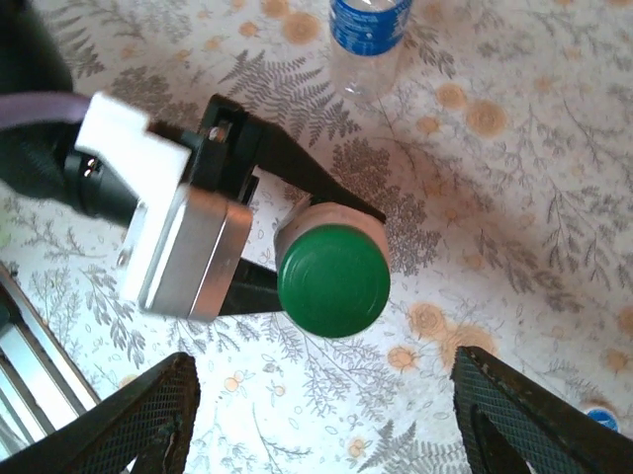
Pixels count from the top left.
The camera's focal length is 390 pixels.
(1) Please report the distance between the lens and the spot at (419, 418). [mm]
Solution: roughly 314 mm
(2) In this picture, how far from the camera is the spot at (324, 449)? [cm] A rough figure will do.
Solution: roughly 31 cm
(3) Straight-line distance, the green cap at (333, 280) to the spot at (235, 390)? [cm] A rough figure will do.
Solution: roughly 24 cm
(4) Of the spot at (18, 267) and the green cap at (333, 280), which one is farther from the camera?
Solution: the spot at (18, 267)
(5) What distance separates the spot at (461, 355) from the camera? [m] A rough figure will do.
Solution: roughly 0.09 m
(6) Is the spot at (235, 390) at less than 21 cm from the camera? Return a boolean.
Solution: false
